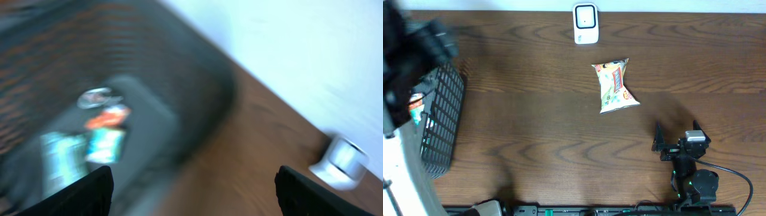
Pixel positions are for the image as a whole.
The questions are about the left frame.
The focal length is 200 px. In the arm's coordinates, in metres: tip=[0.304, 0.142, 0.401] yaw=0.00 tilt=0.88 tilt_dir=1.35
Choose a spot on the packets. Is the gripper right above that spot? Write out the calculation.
Packets: pixel (103, 130)
Going straight down, the gripper lands at: (148, 184)
Gap right in the image ~ -0.109 m
Gap up in the image ~ 0.114 m
Image right, in the arm's axes = (cos(yaw), sin(yaw)) = (cos(0.00), sin(0.00)) = (1.000, 0.000)
Image up, in the arm's axes = (-sin(yaw), cos(yaw)) = (0.000, 1.000)
Move = gap right * image right + gap up * image up = -0.109 * (1.000, 0.000) + 0.114 * (0.000, 1.000) = (-0.109, 0.114) m
New position = tip + move = (0.304, 0.142) + (-0.109, 0.114) = (0.195, 0.256) m
Distance to move = sqrt((-0.109)**2 + 0.114**2) = 0.158 m
Lined up (within 0.02 m)? 0.158 >= 0.02, so no
